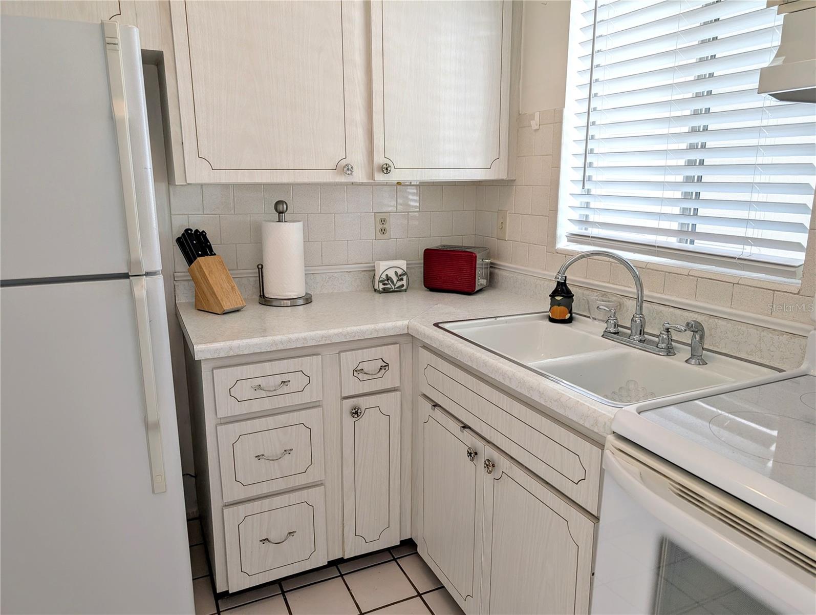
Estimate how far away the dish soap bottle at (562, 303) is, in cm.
187.5
